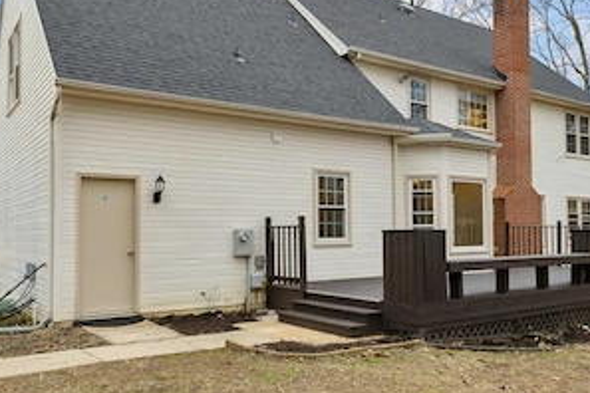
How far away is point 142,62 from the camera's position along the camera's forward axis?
9700mm

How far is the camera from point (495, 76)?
53.7 feet

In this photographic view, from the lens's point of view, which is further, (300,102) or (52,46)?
(300,102)

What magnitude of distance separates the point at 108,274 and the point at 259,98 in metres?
4.04

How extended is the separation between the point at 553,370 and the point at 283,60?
8.47 meters

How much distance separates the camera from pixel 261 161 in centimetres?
1033

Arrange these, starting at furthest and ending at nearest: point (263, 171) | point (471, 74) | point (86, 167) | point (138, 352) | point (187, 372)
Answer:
point (471, 74)
point (263, 171)
point (86, 167)
point (138, 352)
point (187, 372)

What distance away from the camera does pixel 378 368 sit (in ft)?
18.8

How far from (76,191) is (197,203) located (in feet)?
6.31

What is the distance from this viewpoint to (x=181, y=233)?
9378mm

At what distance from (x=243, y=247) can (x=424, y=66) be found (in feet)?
25.3

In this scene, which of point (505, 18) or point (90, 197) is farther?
point (505, 18)

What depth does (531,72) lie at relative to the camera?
59.5ft

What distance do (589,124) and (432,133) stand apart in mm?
9694

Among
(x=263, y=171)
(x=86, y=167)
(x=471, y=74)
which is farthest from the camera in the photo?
(x=471, y=74)

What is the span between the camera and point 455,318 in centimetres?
729

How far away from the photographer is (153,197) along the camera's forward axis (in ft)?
30.0

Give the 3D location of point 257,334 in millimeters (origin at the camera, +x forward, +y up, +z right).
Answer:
(7582, -1911, -511)

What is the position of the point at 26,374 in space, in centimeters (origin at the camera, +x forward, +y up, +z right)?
(570, -183, -273)

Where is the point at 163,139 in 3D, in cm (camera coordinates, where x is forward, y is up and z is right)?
(939, 90, -214)

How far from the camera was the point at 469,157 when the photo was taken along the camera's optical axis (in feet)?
41.6

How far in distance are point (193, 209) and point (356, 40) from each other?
7.15 m

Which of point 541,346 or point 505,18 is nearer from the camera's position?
point 541,346
